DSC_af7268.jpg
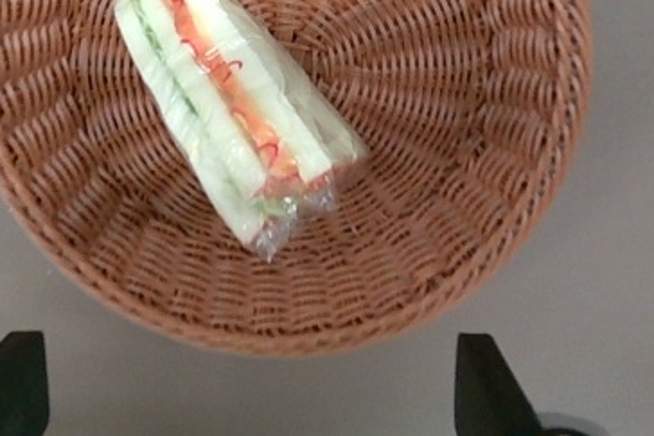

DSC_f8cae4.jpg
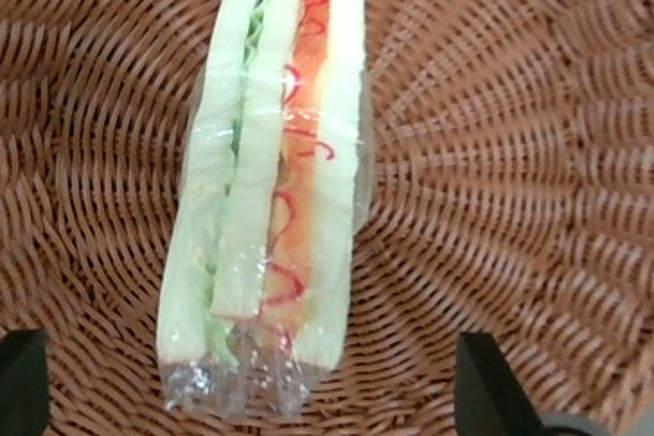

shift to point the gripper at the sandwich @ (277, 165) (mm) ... right: 4, up: 33
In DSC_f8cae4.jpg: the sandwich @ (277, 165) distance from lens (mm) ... 199
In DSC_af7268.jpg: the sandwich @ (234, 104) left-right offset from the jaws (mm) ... left: 17
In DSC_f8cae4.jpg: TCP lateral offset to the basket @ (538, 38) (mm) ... right: 104
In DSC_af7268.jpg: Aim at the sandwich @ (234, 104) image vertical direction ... up
